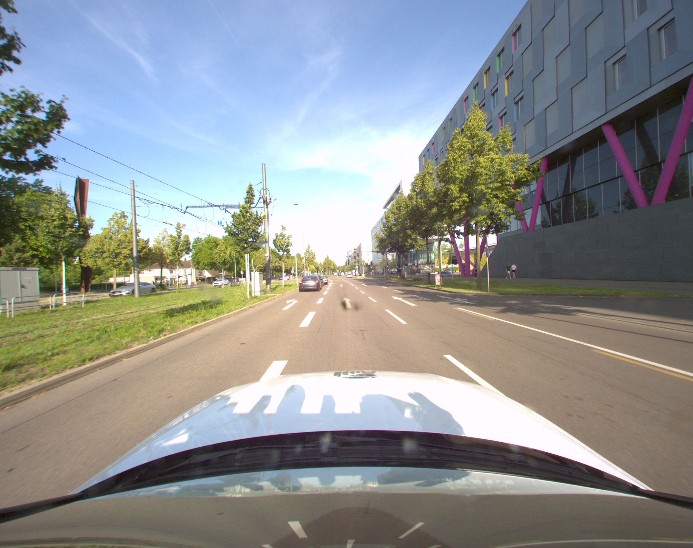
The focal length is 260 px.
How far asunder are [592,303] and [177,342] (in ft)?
48.4

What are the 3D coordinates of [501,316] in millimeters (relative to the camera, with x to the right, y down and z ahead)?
(5007, 1458, 8619)

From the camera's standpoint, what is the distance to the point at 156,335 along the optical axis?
20.7 ft

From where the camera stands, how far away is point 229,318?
30.8ft

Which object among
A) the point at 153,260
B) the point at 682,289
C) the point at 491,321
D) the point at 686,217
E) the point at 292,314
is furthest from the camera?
the point at 153,260

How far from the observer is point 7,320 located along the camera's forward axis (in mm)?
11185

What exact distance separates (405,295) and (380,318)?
1003 cm

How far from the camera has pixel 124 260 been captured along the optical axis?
35610 millimetres

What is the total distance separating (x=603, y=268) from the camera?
20034 millimetres

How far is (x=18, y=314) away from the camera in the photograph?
12.8 meters

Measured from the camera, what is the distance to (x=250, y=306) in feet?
38.5

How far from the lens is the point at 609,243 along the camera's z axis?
767 inches

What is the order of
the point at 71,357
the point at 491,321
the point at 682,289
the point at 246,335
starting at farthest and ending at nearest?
the point at 682,289 > the point at 491,321 > the point at 246,335 > the point at 71,357

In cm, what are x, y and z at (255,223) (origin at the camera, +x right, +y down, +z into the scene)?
(-552, -275, 1490)

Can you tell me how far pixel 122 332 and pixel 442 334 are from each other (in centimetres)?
804

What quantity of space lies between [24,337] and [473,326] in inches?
500

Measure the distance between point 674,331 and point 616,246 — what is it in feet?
59.0

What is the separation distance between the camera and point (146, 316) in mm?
10445

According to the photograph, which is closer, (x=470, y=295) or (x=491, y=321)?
(x=491, y=321)

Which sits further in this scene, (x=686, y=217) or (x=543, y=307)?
(x=686, y=217)

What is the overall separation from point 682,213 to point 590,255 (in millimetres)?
6047

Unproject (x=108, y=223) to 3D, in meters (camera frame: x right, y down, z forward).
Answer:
(-34.48, -6.87, 36.78)

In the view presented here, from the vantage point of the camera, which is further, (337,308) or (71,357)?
(337,308)
